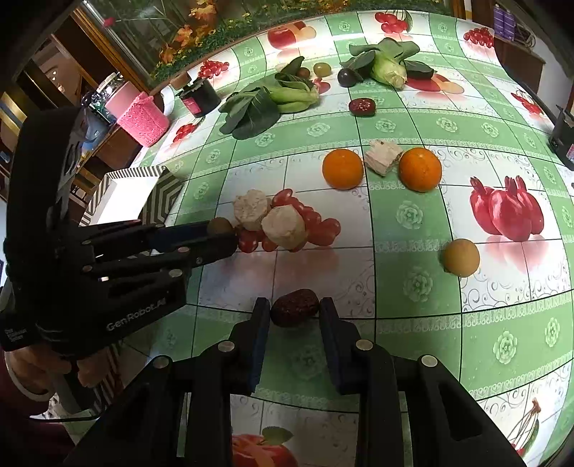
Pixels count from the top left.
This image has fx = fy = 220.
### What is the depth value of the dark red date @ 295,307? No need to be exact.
~5 inches

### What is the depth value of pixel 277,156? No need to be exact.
~8 inches

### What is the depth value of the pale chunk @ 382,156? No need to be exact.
~5 inches

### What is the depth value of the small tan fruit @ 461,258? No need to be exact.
~4 inches

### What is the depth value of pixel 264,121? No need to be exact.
~9 inches

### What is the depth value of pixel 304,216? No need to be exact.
~6 inches

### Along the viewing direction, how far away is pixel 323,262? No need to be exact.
~6 inches

